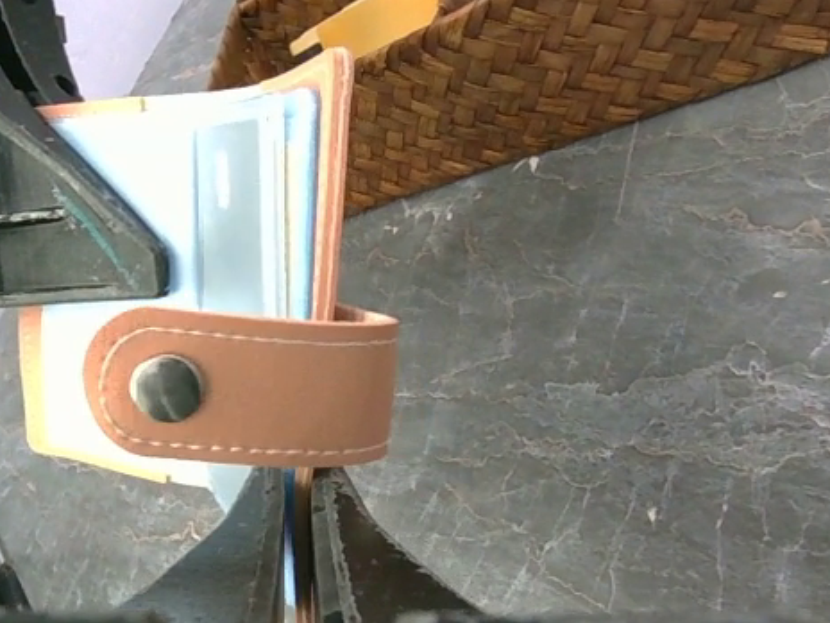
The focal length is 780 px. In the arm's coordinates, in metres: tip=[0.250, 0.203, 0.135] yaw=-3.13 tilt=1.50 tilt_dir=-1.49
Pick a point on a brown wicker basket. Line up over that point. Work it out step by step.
Brown wicker basket: pixel (578, 42)
Going straight down, the gripper lands at: (591, 619)
Gap right in the picture ≈ 0.055 m
Gap up in the picture ≈ 0.173 m
Picture right, in the arm's axes = (cos(yaw), sin(yaw)) = (cos(-3.13), sin(-3.13)) = (-1.000, -0.012)
Picture up, in the arm's axes = (-sin(yaw), cos(yaw)) = (0.012, -1.000)
Move = gap right × picture right + gap up × picture up = 0.055 × (-1.000, -0.012) + 0.173 × (0.012, -1.000) = (-0.053, -0.174) m
Target = tip + move = (0.250, 0.203) + (-0.053, -0.174) = (0.197, 0.029) m
Length of the move = √((-0.053)² + (-0.174)²) = 0.182 m
Lined up to begin with (within 0.02 m)? 0.182 ≥ 0.02, so no
